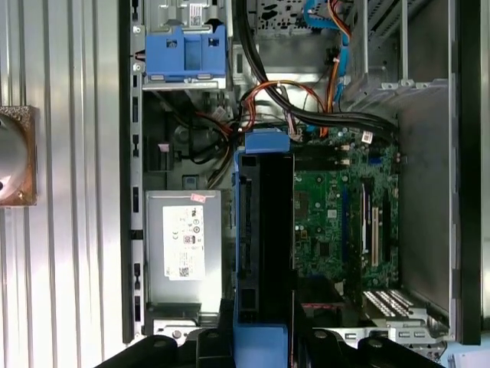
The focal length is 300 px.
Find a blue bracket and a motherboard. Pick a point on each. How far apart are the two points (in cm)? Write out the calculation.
Blue bracket: at (179, 55), depth ≈ 30.3 cm
Motherboard: at (346, 176), depth ≈ 45.0 cm
Offset across the image ≈ 24.6 cm
Depth offset = 45.0 - 30.3 = 14.7 cm
Total distance = sqrt(offset across the image^2 + depth offset^2) = sqrt(24.6^2 + 14.7^2) = 28.7 cm
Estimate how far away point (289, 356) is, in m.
0.122
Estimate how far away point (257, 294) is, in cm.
12.7
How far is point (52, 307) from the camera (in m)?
0.480
